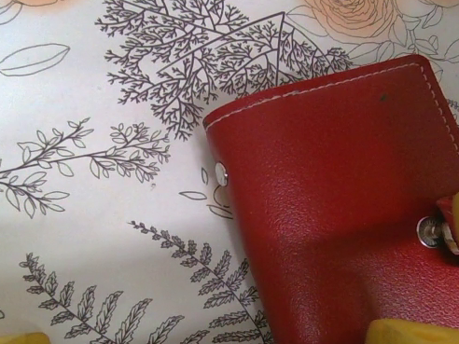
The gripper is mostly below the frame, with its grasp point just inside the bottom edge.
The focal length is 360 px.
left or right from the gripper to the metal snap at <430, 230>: right
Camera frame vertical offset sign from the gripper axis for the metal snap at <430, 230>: up
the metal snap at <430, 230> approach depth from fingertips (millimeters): 16
